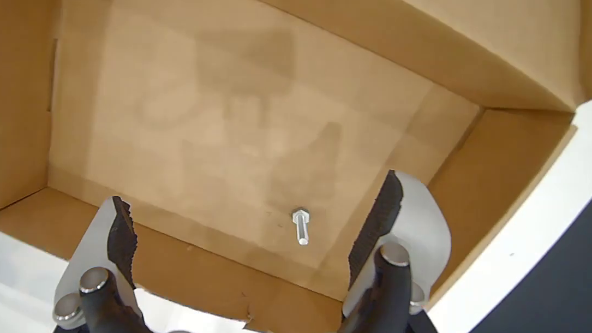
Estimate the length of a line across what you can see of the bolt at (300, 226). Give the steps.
True span ≈ 2.9 cm
Edge pixels: (300, 208), (300, 244)
Apparent span = 244 - 208 = 36 px
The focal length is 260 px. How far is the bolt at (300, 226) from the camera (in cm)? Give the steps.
Distance = focal length · true span / apparent span = 260 · 2.9 / 36 = 20.9 cm
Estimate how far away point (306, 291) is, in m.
0.245
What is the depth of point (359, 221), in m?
0.215
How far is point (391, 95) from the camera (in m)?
0.177
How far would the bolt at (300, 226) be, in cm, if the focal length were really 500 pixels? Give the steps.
Distance = focal length · true span / apparent span = 500 · 2.9 / 36 = 40.3 cm
